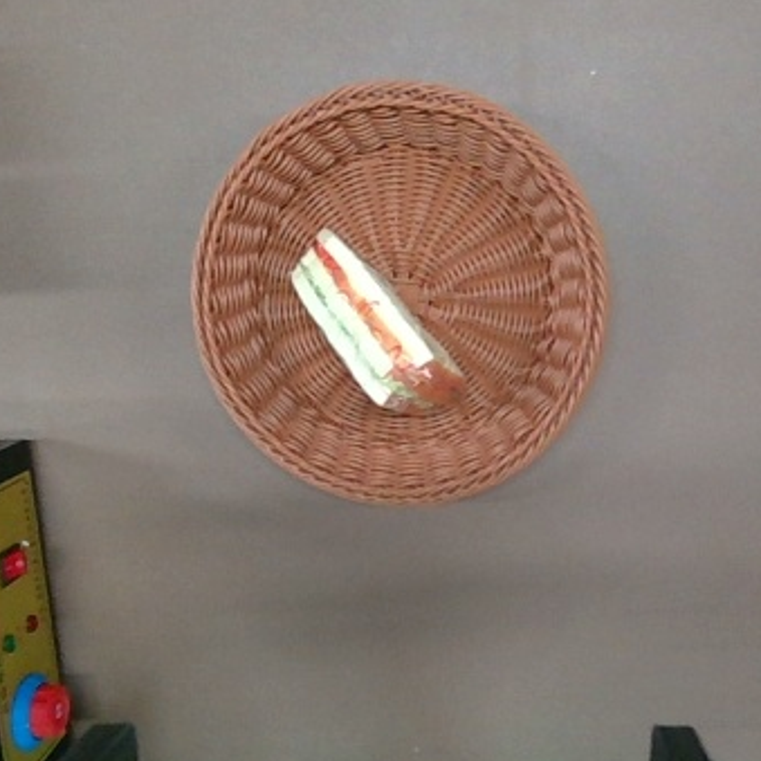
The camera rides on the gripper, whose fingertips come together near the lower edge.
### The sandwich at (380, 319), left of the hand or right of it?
left

